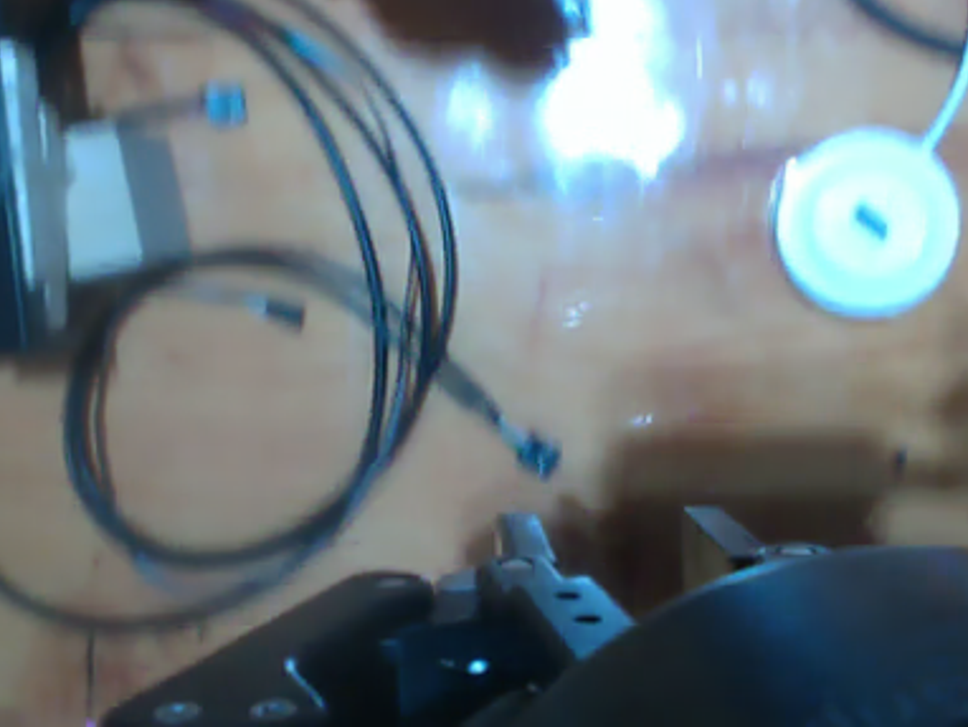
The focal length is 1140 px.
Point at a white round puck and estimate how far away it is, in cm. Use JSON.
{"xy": [865, 206], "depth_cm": 39.5}
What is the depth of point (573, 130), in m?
0.430
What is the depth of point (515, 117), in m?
0.434
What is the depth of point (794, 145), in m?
0.418
